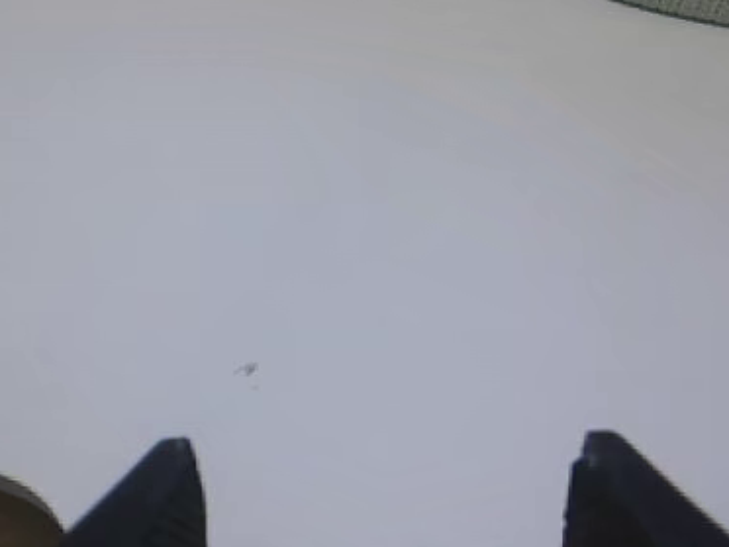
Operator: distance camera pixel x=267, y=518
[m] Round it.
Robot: 0.35 m
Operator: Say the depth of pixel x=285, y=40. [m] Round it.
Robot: 0.51 m
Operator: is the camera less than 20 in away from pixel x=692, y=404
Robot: Yes
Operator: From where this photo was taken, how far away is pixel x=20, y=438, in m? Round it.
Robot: 0.37 m
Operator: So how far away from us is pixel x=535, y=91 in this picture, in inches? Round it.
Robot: 19 in
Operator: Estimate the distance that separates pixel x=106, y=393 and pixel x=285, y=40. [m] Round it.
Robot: 0.22 m
